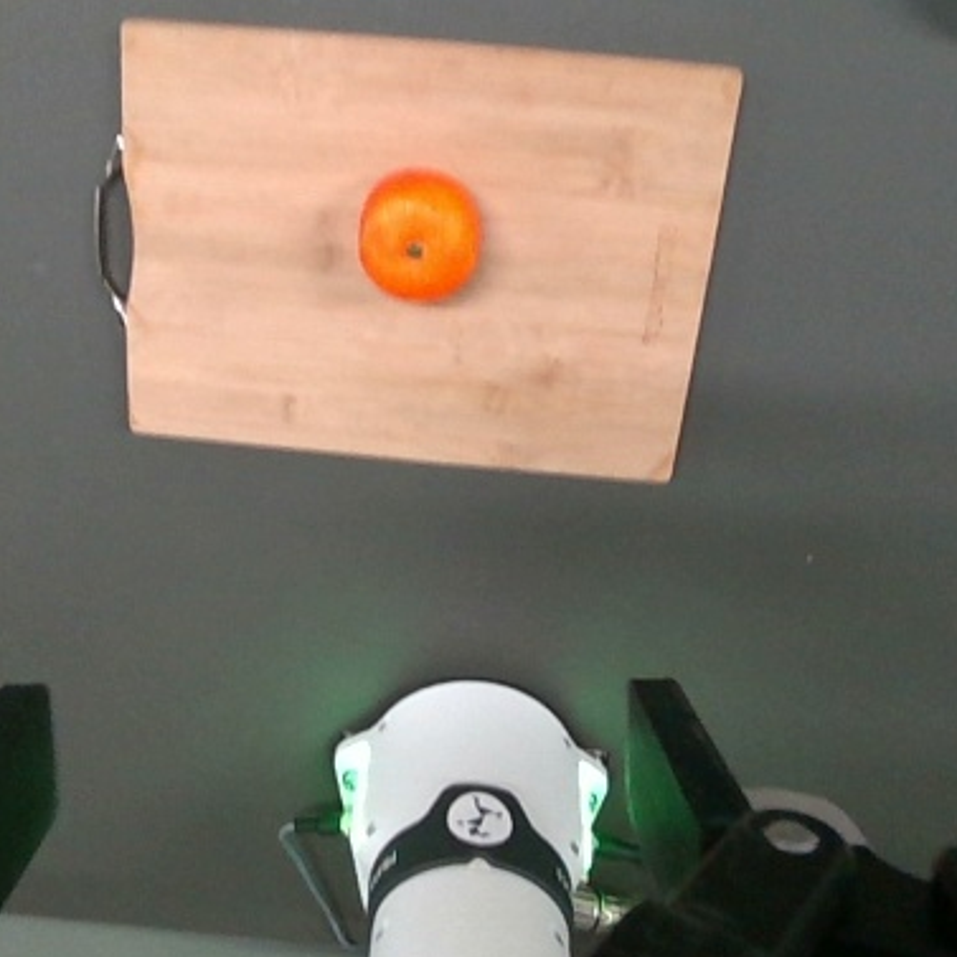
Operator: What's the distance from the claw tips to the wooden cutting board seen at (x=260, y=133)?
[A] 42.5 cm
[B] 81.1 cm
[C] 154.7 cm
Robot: A
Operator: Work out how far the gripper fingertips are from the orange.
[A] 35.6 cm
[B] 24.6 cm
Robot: A
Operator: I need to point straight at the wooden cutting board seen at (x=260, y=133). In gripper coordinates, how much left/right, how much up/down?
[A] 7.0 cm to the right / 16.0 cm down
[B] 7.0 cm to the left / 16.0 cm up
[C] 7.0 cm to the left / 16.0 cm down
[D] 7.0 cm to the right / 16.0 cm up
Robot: B
